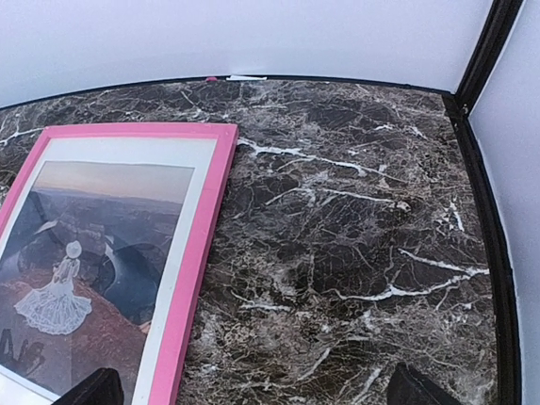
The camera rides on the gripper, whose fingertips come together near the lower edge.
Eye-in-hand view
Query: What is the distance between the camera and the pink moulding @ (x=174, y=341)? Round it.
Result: 11 inches
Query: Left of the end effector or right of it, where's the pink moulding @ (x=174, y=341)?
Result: left
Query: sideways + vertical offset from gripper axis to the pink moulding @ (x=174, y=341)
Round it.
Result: left 3 inches and down 5 inches
